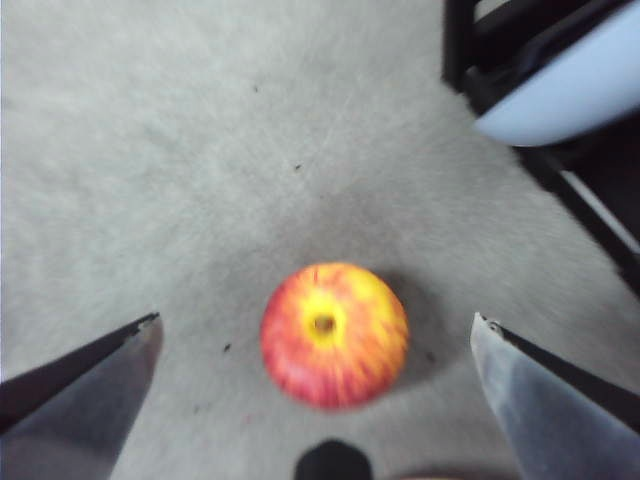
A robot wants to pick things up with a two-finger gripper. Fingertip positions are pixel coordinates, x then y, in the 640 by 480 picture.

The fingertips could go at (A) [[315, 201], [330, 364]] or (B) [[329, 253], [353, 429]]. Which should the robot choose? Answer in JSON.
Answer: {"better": "B", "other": "finger_hits_object"}

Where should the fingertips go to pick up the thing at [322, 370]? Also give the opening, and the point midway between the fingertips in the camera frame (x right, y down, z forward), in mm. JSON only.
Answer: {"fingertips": [[315, 424], [364, 253]], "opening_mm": 89, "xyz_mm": [7, 49, 229]}

